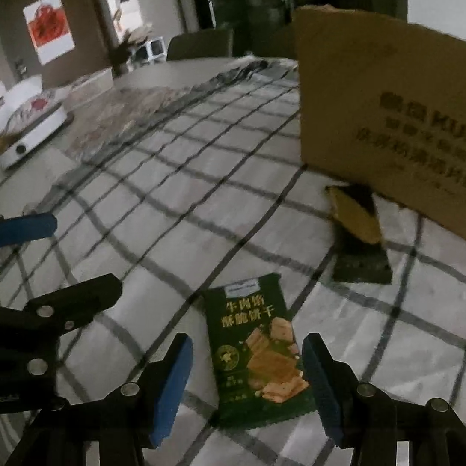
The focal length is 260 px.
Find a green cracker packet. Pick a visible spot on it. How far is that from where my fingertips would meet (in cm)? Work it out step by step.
Where the fingertips would meet: pixel (249, 340), depth ≈ 12.9 cm
Green cracker packet: pixel (263, 387), depth ≈ 12.2 cm
Ahead = object depth − fingertip depth = 12.2 − 12.9 = -0.7 cm
Right of the fingertips ≈ 0.7 cm
Down from the fingertips ≈ 2.3 cm
Distance = √(ahead² + right² + down²) = √((-0.7)² + 0.7² + 2.3²) = 2.5 cm
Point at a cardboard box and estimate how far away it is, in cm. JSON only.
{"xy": [408, 111], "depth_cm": 12.6}
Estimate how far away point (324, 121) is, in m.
0.18
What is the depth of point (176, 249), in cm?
19.2
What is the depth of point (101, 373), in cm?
14.3
